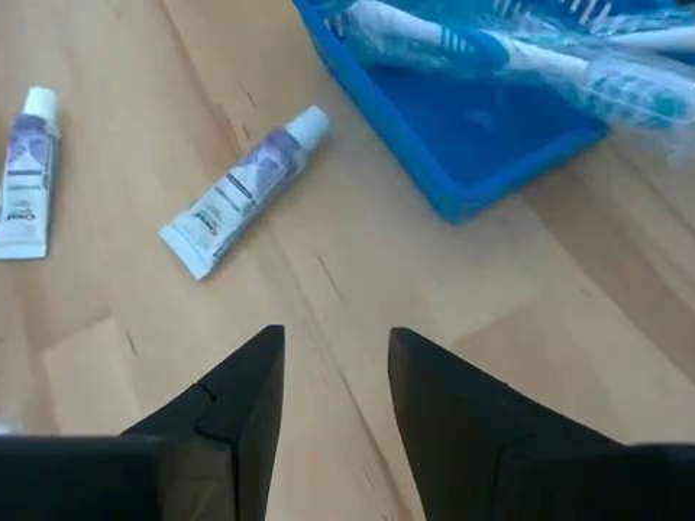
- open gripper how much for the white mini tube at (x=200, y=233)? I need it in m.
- roughly 0.025 metres
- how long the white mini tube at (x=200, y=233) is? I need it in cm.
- roughly 9.9 centimetres
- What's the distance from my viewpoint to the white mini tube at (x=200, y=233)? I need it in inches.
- roughly 9.2 inches
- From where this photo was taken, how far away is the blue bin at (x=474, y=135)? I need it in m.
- roughly 0.230 metres
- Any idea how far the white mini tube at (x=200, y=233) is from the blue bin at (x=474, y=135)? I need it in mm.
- roughly 143 millimetres
